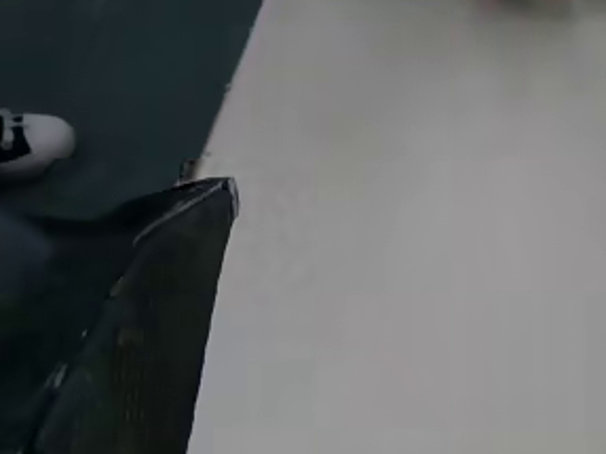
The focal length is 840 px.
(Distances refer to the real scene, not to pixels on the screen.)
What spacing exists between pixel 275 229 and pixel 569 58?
0.136 meters

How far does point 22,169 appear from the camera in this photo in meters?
1.252

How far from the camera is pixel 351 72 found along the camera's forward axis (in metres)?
0.308

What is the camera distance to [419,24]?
0.325 metres

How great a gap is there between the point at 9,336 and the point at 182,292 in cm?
2.1

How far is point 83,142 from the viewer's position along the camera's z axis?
1.338 m

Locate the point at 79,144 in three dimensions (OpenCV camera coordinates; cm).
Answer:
(-33.6, -12.8, 133.4)

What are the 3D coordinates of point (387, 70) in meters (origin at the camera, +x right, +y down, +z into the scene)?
(0.032, -0.058, 0.308)

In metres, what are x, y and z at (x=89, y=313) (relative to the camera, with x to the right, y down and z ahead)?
(-0.017, 0.007, 0.072)

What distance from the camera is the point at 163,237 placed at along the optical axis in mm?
84

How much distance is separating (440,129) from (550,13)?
0.275 ft

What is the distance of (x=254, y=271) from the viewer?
25.4 cm

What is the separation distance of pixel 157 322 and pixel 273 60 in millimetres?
244

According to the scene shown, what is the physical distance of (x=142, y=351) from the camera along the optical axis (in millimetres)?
79

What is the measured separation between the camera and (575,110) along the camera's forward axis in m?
0.291

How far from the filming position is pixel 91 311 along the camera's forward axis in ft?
0.235
